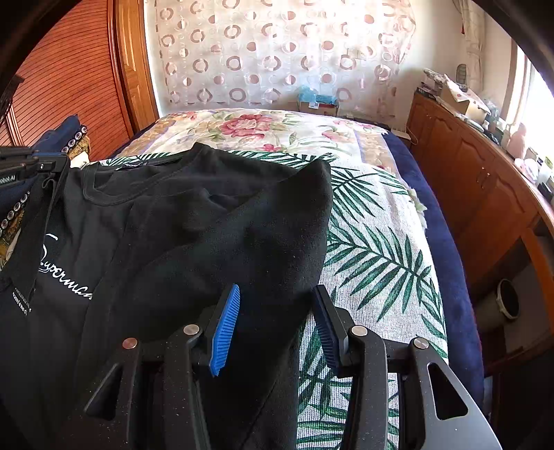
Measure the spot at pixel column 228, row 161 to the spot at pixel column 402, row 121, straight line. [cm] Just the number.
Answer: 184.2
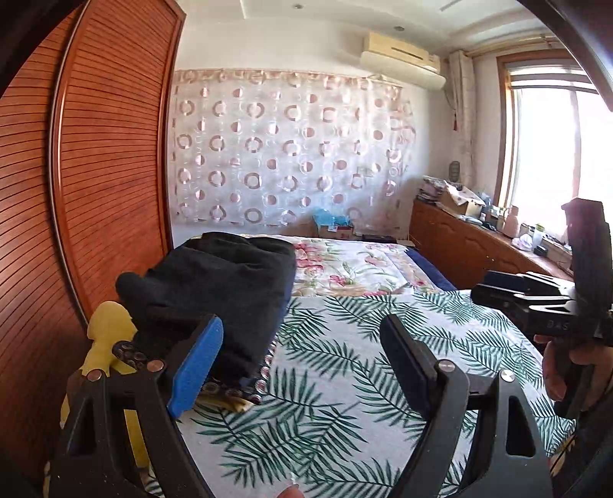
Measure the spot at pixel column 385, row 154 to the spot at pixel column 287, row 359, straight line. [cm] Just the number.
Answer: 205.5
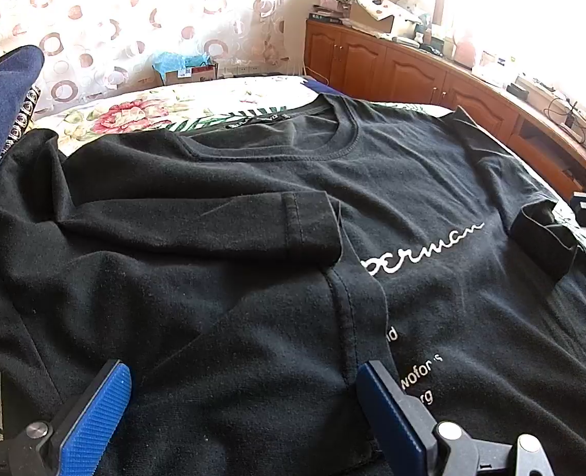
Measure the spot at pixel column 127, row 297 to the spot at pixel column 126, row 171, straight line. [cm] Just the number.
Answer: 8.0
